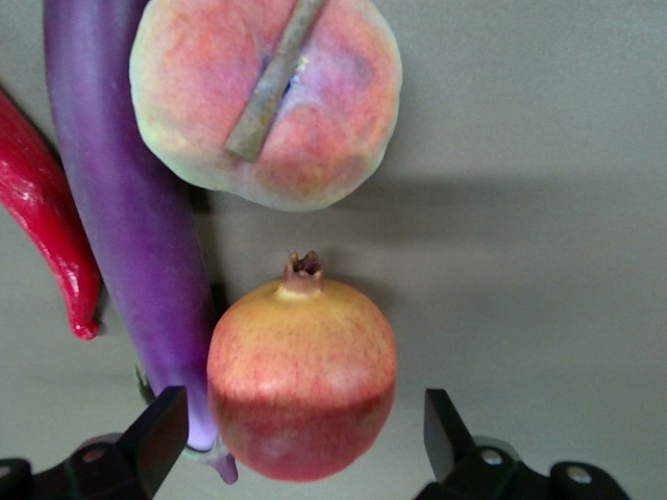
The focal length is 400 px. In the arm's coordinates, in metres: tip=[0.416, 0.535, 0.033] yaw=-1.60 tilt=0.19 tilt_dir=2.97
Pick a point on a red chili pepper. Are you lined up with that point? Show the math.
Red chili pepper: at (35, 195)
Going straight down, the gripper lands at: (309, 398)
Gap right in the picture ≈ -0.111 m
Gap up in the picture ≈ 0.081 m
Picture right, in the arm's axes = (cos(yaw), sin(yaw)) = (cos(-1.60), sin(-1.60)) = (-0.029, -1.000)
Picture up, in the arm's axes = (-sin(yaw), cos(yaw)) = (1.000, -0.029)
Move = gap right * picture right + gap up * picture up = -0.111 * (-0.029, -1.000) + 0.081 * (1.000, -0.029) = (0.084, 0.109) m
Target = tip + move = (0.416, 0.535) + (0.084, 0.109) = (0.500, 0.644) m
Distance to move = sqrt(0.084^2 + 0.109^2) = 0.138 m
Lined up (within 0.02 m)? 0.138 >= 0.02, so no
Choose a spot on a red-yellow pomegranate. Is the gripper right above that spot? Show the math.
Red-yellow pomegranate: at (302, 356)
Going straight down, the gripper lands at: (309, 398)
Gap right in the picture ≈ 0.000 m
Gap up in the picture ≈ 0.032 m
Picture right, in the arm's axes = (cos(yaw), sin(yaw)) = (cos(-1.60), sin(-1.60)) = (-0.029, -1.000)
Picture up, in the arm's axes = (-sin(yaw), cos(yaw)) = (1.000, -0.029)
Move = gap right * picture right + gap up * picture up = 0.000 * (-0.029, -1.000) + 0.032 * (1.000, -0.029) = (0.032, -0.001) m
Target = tip + move = (0.416, 0.535) + (0.032, -0.001) = (0.448, 0.534) m
Distance to move = sqrt(0.032^2 + (-0.001)^2) = 0.032 m
Lined up (within 0.02 m)? 0.032 >= 0.02, so no
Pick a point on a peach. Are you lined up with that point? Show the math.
Peach: at (202, 52)
Going straight down, the gripper lands at: (309, 398)
Gap right in the picture ≈ -0.021 m
Gap up in the picture ≈ 0.123 m
Picture right, in the arm's axes = (cos(yaw), sin(yaw)) = (cos(-1.60), sin(-1.60)) = (-0.029, -1.000)
Picture up, in the arm's axes = (-sin(yaw), cos(yaw)) = (1.000, -0.029)
Move = gap right * picture right + gap up * picture up = -0.021 * (-0.029, -1.000) + 0.123 * (1.000, -0.029) = (0.124, 0.017) m
Target = tip + move = (0.416, 0.535) + (0.124, 0.017) = (0.540, 0.552) m
Distance to move = sqrt(0.124^2 + 0.017^2) = 0.125 m
Lined up (within 0.02 m)? 0.125 >= 0.02, so no
